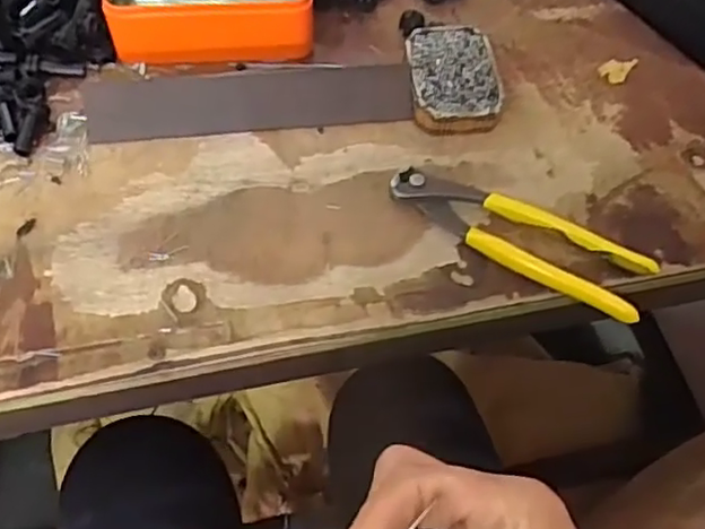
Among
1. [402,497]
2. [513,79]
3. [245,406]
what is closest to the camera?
[402,497]

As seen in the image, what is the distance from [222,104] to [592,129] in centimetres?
25.4

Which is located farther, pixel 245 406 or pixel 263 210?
pixel 245 406

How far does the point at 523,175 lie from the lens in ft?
1.539

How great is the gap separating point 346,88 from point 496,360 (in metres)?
0.703

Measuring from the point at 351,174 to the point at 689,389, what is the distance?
0.696 meters

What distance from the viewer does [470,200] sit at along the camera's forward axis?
1.475ft

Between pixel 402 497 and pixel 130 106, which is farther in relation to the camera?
pixel 130 106

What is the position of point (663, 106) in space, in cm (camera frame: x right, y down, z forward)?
(22.0, -11.1, 50.1)

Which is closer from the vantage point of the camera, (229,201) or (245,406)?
(229,201)

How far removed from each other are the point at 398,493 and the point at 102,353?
227mm

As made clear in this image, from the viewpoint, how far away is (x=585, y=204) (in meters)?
0.456

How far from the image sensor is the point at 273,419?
1047mm

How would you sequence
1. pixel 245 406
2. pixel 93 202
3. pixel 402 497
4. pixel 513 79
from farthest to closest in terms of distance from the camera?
pixel 245 406 → pixel 513 79 → pixel 93 202 → pixel 402 497

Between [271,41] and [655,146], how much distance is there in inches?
11.02

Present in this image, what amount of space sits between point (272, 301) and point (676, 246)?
0.249 metres

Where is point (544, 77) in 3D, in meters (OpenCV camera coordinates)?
(0.139, -0.136, 0.515)

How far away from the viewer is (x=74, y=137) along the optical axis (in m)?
0.474

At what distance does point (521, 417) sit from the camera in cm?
107.7

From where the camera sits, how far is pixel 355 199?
45.7 cm

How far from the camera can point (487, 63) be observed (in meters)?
0.493

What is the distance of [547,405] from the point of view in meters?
1.055

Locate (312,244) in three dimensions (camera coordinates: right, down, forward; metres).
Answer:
(-0.025, -0.012, 0.442)
